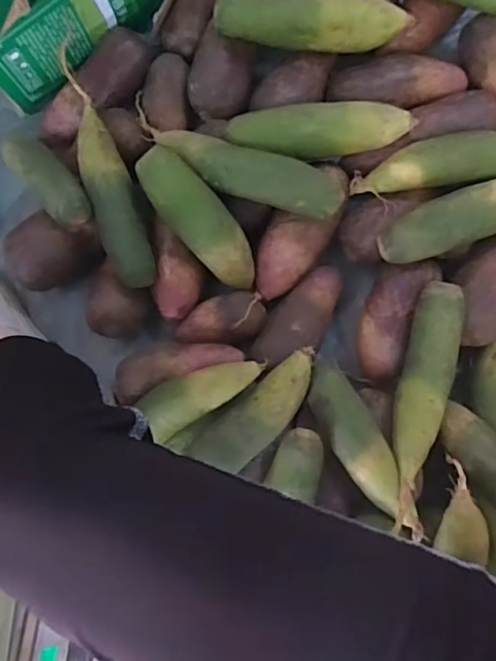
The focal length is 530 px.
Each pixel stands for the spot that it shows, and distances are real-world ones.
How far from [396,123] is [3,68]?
0.452 metres

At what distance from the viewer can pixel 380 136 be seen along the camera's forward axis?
1.883ft

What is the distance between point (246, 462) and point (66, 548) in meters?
0.309

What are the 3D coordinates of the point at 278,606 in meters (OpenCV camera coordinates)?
(0.018, 0.160, 0.307)

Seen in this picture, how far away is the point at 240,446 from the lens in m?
0.565

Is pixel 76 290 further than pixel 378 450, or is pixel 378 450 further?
pixel 76 290

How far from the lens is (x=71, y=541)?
28.6 centimetres

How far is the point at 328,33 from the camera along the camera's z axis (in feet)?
1.971

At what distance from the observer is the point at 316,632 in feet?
0.984

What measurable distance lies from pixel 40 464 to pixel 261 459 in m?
0.340

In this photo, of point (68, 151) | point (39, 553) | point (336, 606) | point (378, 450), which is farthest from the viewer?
point (68, 151)

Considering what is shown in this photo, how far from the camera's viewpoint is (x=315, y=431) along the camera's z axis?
1.875 feet

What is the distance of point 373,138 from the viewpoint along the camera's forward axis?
1.881ft

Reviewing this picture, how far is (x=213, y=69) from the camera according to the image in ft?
2.051

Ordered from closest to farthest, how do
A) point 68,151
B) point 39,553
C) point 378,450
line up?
point 39,553 → point 378,450 → point 68,151

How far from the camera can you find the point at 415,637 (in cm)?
29.8

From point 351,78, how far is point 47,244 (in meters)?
0.395

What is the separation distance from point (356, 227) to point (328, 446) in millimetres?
249

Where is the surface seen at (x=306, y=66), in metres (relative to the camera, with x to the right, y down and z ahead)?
(0.068, -0.310, 0.620)

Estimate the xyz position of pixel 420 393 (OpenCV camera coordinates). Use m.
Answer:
(0.179, 0.066, 0.549)

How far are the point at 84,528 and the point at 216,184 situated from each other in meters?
0.391

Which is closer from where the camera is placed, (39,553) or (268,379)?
(39,553)

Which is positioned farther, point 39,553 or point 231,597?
point 231,597
